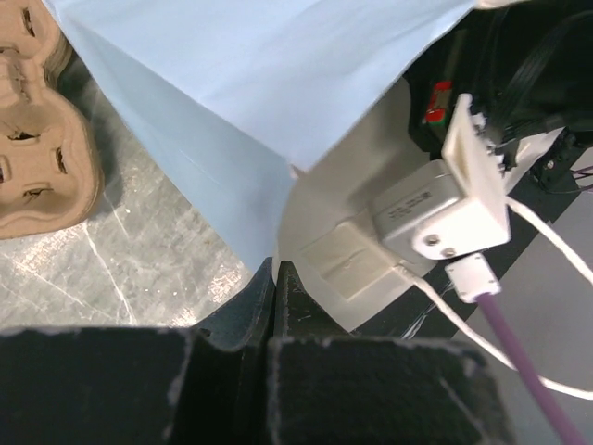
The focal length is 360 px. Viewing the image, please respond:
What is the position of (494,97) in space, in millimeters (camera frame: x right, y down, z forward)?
(91, -58, 164)

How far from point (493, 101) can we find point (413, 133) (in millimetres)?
37

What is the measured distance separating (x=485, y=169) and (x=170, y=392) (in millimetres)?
170

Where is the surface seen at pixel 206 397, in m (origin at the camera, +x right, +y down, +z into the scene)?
(-0.011, 0.020, 0.043)

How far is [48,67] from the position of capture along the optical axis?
257 millimetres

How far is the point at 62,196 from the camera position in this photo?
276 mm

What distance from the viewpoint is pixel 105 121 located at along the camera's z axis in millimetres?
321

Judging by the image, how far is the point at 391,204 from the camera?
16.6 centimetres

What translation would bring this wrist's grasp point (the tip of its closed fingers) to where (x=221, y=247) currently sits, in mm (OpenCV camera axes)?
(-67, 4, 212)

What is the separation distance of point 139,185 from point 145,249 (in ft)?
0.20

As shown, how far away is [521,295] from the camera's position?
1.571 ft

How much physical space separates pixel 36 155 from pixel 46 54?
0.259 feet

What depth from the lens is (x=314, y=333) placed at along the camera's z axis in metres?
0.08

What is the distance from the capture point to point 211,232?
357mm

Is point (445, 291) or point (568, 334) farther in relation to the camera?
point (568, 334)

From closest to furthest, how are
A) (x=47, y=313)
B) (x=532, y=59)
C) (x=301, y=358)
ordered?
(x=301, y=358) → (x=532, y=59) → (x=47, y=313)

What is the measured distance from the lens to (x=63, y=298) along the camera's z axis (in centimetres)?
32.3

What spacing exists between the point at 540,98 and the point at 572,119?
0.054 ft

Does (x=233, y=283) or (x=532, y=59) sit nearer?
(x=532, y=59)

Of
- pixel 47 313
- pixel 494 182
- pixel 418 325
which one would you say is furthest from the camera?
pixel 418 325

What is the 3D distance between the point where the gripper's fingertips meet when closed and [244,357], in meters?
0.10

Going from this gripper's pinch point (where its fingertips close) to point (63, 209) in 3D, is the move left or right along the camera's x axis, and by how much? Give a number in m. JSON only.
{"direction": "left", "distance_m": 0.164}

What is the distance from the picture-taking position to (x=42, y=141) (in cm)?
28.1

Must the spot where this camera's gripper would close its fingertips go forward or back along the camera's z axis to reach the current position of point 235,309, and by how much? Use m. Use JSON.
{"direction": "back", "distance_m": 0.057}

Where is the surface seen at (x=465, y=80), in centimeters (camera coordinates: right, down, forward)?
(7.6, -6.4, 16.0)

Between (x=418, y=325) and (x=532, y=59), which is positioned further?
(x=418, y=325)

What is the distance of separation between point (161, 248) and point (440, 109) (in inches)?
10.84
